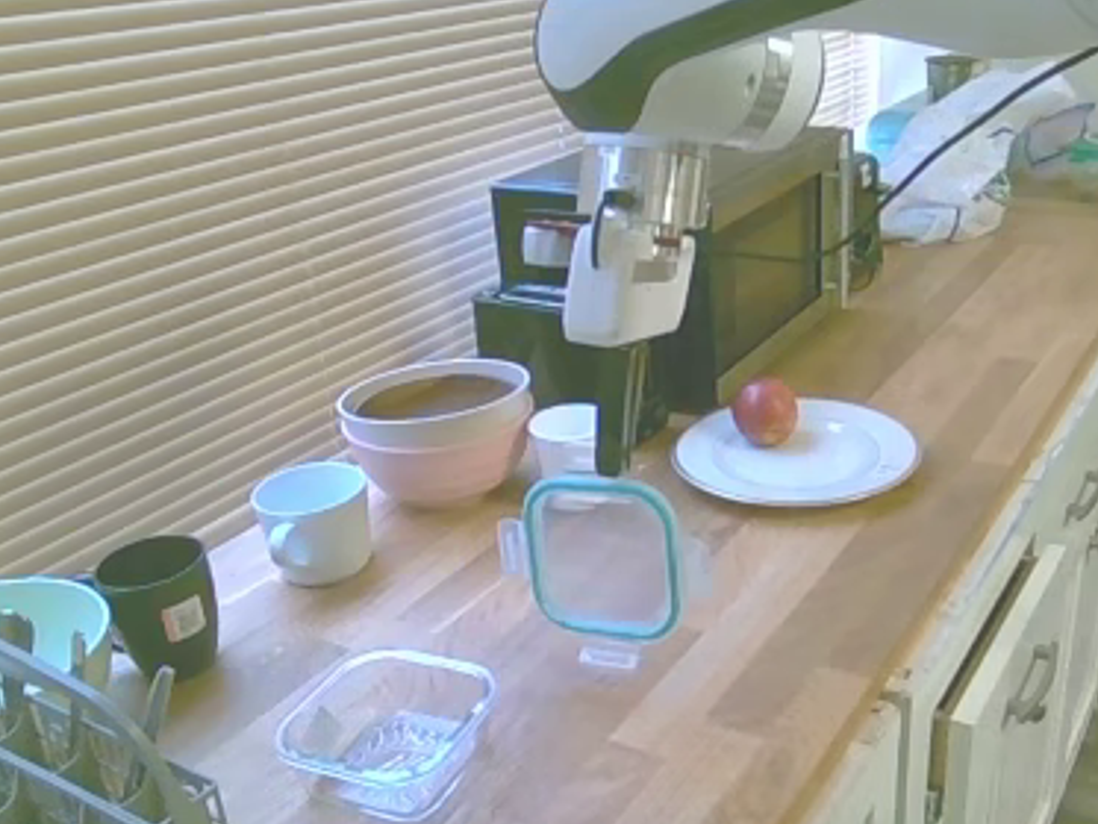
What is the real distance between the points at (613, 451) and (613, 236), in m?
0.17
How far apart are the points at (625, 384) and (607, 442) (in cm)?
4.7
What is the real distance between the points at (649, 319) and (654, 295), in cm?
1.9
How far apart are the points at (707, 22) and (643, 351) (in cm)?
29.3
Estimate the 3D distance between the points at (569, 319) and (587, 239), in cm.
5.0
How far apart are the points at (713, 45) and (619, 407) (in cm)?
29.6
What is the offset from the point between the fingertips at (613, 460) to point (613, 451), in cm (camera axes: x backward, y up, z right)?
1.0, 0.6, 0.0
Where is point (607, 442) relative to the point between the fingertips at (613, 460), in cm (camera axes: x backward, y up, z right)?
1.2, 1.2, -0.4
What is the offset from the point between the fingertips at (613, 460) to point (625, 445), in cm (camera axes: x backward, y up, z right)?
1.5, 1.0, 0.9
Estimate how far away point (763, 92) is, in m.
0.68
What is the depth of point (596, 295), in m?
0.72
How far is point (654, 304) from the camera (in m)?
0.81
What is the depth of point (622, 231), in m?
0.72
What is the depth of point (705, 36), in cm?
57.5
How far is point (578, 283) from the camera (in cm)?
72.3
